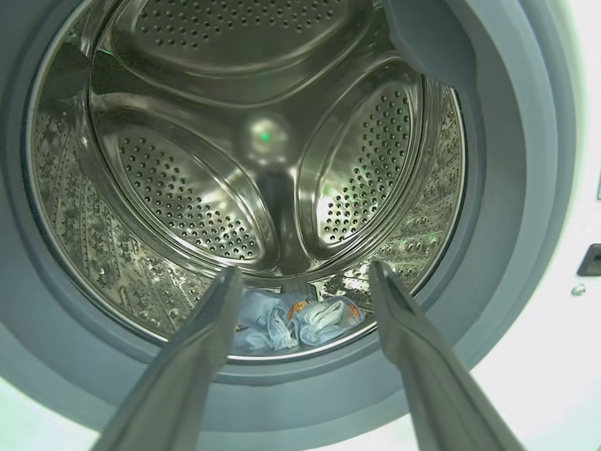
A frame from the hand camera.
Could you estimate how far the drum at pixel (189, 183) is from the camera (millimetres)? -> 468 mm
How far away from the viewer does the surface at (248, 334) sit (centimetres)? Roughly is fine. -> 34 cm
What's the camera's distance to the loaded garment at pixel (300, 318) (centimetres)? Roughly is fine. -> 33 cm
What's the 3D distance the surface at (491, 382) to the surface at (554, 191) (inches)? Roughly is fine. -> 6 in
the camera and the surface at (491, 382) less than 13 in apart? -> yes
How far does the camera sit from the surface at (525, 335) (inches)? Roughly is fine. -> 8 in
